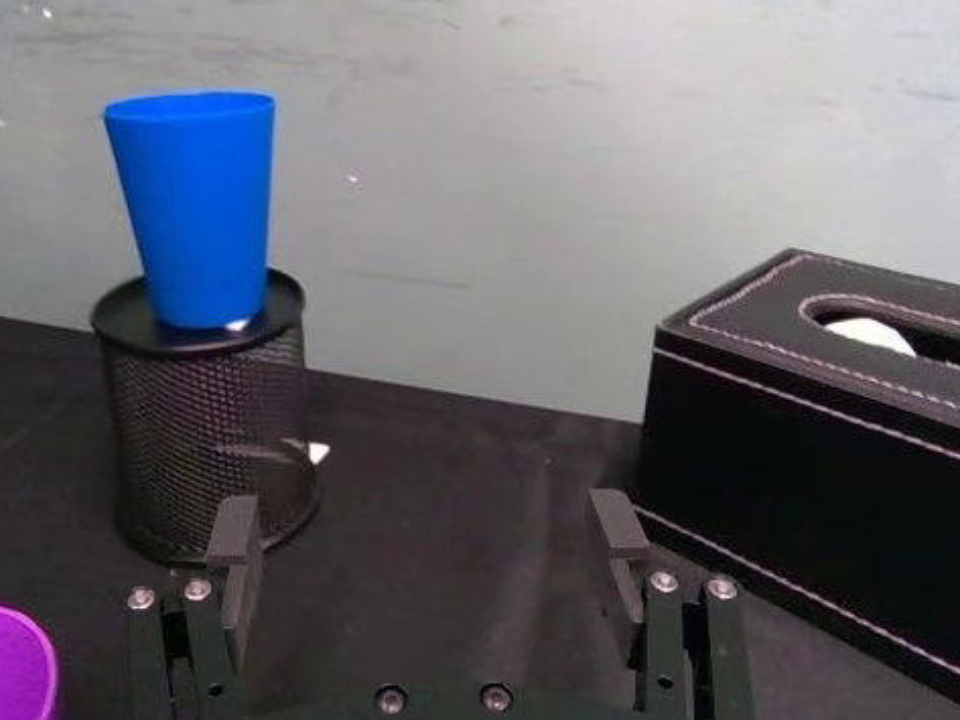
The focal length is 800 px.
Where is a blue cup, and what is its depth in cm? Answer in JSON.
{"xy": [191, 151], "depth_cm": 27.4}
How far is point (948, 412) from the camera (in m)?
0.242
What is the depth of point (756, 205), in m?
0.604
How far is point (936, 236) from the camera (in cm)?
56.5
